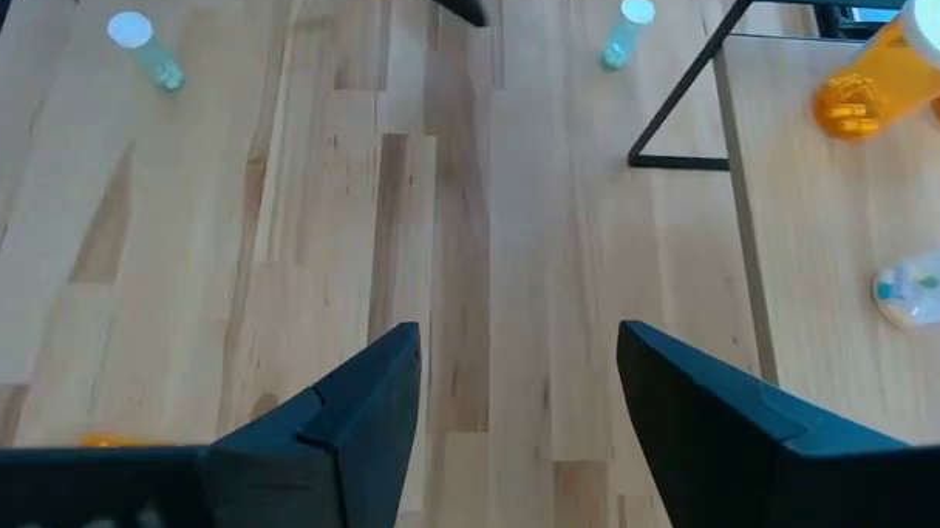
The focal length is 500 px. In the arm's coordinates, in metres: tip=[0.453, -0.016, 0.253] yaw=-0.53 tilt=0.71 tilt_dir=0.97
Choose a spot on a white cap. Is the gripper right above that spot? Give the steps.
White cap: at (132, 30)
Where the gripper would land: (472, 409)
Gap right in the picture: about -0.247 m
Gap up in the picture: about 0.248 m
Picture right, in the arm's axes = (cos(yaw), sin(yaw)) = (cos(-0.53), sin(-0.53)) = (0.863, -0.506)
Picture up, in the arm's axes = (-sin(yaw), cos(yaw)) = (0.506, 0.863)
Move = gap right * picture right + gap up * picture up = -0.247 * (0.863, -0.506) + 0.248 * (0.506, 0.863) = (-0.088, 0.339) m
Goal = tip + move = (0.453, -0.016) + (-0.088, 0.339) = (0.365, 0.323) m
Length of the move = sqrt((-0.088)^2 + 0.339^2) = 0.350 m
Lined up (within 0.02 m)? 0.350 >= 0.02, so no
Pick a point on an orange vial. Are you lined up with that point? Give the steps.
Orange vial: at (905, 70)
Where the gripper would land: (472, 409)
Gap right in the picture: about 0.180 m
Gap up in the picture: about 0.134 m
Picture right, in the arm's axes = (cos(yaw), sin(yaw)) = (cos(-0.53), sin(-0.53)) = (0.863, -0.506)
Picture up, in the arm's axes = (-sin(yaw), cos(yaw)) = (0.506, 0.863)
Move = gap right * picture right + gap up * picture up = 0.180 * (0.863, -0.506) + 0.134 * (0.506, 0.863) = (0.223, 0.025) m
Goal = tip + move = (0.453, -0.016) + (0.223, 0.025) = (0.676, 0.009) m
Length of the move = sqrt(0.223^2 + 0.025^2) = 0.224 m
Lined up (within 0.02 m)? 0.224 >= 0.02, so no
